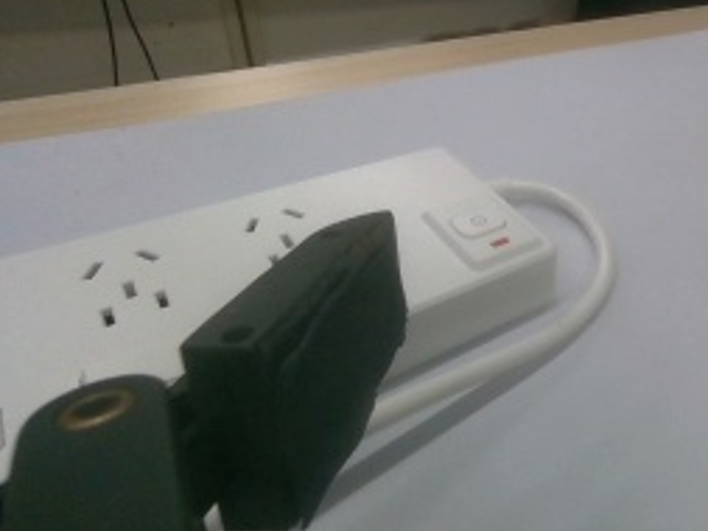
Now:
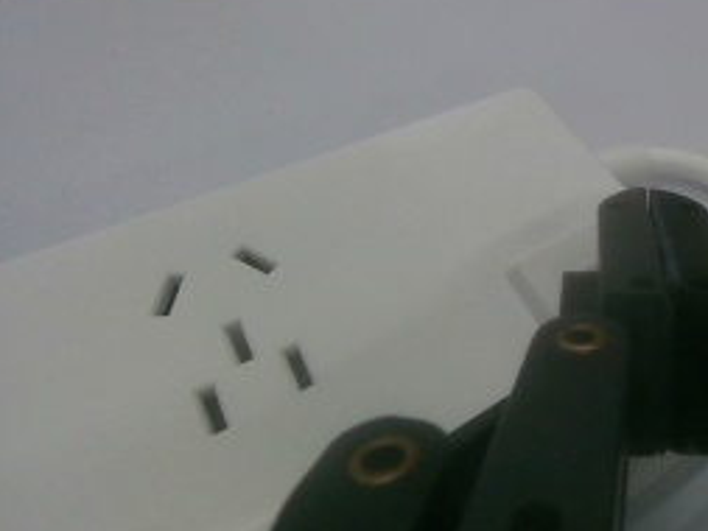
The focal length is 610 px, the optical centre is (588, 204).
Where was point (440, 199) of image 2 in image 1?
[388, 193]
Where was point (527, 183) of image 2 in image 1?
[435, 186]
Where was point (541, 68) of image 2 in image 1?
[454, 152]
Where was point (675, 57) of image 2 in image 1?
[540, 145]
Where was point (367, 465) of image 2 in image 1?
on the gripper
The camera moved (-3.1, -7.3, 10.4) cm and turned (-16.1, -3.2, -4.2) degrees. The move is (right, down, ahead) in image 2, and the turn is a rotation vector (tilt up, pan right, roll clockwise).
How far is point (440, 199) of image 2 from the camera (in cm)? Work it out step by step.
In image 1: (388, 193)
Lens distortion: small
Corrected for the turn = (388, 193) rotated by (16.1, 3.2, 4.2) degrees = (424, 4)
Disparity in y = 4 - 199 = -195 px
Pixels from centre = 4 - 204 = -200 px
Depth = (focal length · move down - pixels from centre · move ahead) / disparity = (610 · (-7.3) - (-200) · 10.4) / (-195) = (-4453 - (-2080)) / (-195) = -2373 / (-195) = 12.2 cm
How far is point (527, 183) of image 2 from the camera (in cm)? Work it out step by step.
In image 1: (435, 186)
Lens distortion: small
Corrected for the turn = (435, 186) rotated by (16.1, 3.2, 4.2) degrees = (472, -1)
Disparity in y = -1 - 183 = -184 px
Pixels from centre = -1 - 204 = -205 px
Depth = (focal length · move down - pixels from centre · move ahead) / disparity = (610 · (-7.3) - (-205) · 10.4) / (-184) = (-4453 - (-2132)) / (-184) = -2321 / (-184) = 12.6 cm
